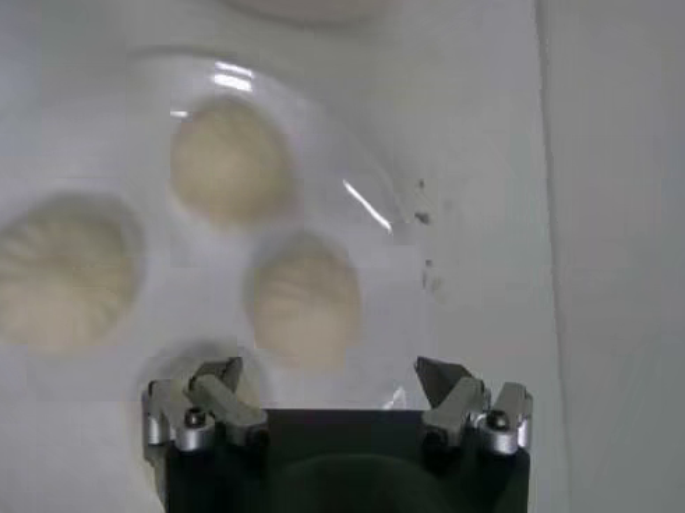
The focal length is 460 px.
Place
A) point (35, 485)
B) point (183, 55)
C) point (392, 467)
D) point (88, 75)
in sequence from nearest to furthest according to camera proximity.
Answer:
point (392, 467), point (35, 485), point (88, 75), point (183, 55)

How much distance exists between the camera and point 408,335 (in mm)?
367

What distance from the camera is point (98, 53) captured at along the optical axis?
29.9 cm

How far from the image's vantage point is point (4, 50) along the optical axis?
0.902ft

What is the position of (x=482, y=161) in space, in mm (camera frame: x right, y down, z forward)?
(127, -88, 429)

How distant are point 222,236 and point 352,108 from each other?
0.154 m

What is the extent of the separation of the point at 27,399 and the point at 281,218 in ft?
0.651

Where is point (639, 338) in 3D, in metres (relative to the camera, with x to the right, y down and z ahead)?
(0.240, 0.066, 0.386)

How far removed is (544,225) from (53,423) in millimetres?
434

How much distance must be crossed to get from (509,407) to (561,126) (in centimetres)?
38.5

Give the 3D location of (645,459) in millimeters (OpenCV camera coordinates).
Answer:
(238, 160, 375)

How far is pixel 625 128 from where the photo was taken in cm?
40.8

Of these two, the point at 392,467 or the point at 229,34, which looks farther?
the point at 229,34

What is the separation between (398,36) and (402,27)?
0.036 feet

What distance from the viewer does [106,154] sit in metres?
0.287

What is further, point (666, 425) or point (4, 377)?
point (666, 425)

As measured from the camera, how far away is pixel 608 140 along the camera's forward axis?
0.421 metres

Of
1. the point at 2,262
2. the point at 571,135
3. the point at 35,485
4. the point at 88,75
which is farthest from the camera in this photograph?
the point at 571,135

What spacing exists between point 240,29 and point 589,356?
406 mm

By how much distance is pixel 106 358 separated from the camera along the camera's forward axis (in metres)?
0.279

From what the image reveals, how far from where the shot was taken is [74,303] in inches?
9.34

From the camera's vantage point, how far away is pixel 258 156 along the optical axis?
0.330m
